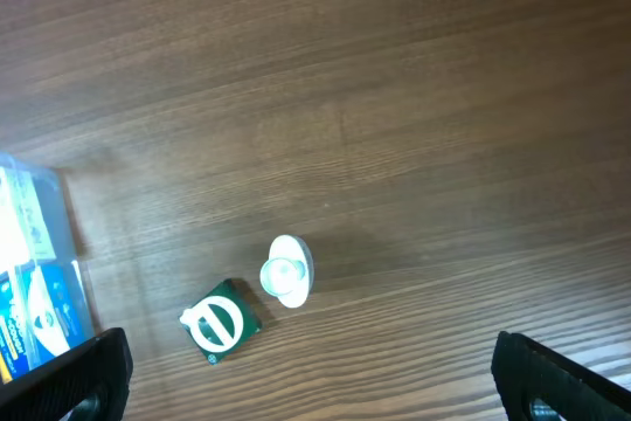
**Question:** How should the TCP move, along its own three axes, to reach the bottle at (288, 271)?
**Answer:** left: 26 mm / down: 90 mm / forward: 167 mm

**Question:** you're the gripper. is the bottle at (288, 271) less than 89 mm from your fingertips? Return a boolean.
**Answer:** false

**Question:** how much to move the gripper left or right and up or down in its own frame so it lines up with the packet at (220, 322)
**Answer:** left: 104 mm / down: 193 mm

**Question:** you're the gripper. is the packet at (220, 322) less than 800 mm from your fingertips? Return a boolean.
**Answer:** true

